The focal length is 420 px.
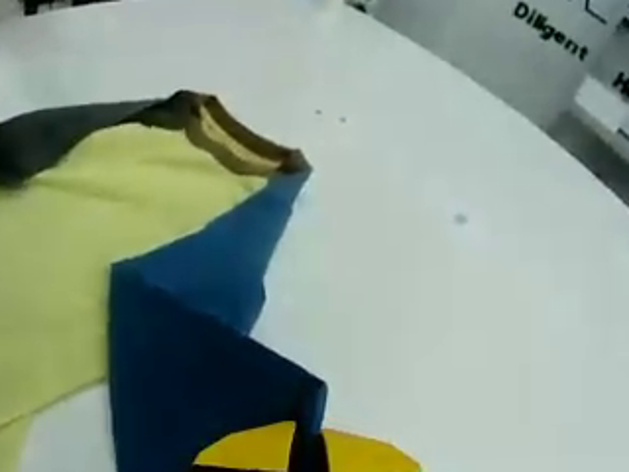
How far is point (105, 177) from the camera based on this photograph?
0.329 meters

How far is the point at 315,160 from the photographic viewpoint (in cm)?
45.1

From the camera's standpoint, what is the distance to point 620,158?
6.158 feet

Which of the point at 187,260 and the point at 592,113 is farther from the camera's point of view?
the point at 592,113

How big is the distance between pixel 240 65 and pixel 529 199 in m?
0.476

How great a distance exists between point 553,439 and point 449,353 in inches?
5.27

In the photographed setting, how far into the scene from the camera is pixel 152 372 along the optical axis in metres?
0.189

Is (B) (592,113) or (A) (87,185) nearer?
(A) (87,185)

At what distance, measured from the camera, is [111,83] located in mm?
438

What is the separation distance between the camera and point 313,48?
0.702m

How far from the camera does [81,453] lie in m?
0.187

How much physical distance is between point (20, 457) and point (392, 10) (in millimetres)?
2921

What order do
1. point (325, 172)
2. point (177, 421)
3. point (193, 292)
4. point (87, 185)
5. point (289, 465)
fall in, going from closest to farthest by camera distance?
point (289, 465), point (177, 421), point (193, 292), point (87, 185), point (325, 172)

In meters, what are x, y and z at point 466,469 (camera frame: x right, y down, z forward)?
(0.113, 0.170, 0.256)

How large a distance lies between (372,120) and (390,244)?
0.782 ft

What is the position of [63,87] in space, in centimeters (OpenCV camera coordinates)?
(-29.5, -17.7, 40.6)

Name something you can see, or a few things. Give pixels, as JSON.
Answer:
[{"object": "blue sleeve", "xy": [199, 354]}]

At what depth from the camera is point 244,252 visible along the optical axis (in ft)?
0.999
